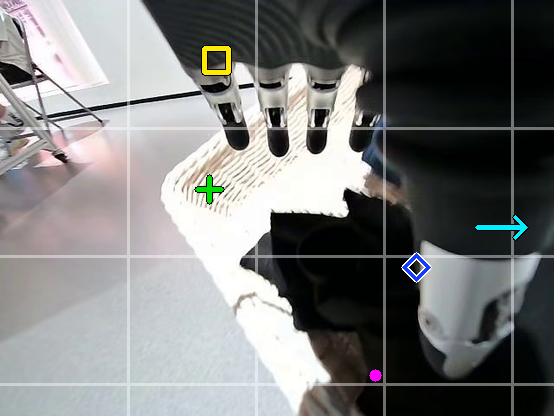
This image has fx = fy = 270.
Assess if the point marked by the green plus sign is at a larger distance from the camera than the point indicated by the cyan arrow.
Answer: Yes
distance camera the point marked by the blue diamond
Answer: Approximately 76 millimetres
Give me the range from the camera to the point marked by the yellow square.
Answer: Approximately 79 millimetres
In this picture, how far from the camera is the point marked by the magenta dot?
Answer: Approximately 129 millimetres
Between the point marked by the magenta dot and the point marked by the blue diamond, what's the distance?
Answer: Approximately 81 millimetres
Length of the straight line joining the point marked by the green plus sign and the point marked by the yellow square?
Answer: Approximately 215 millimetres
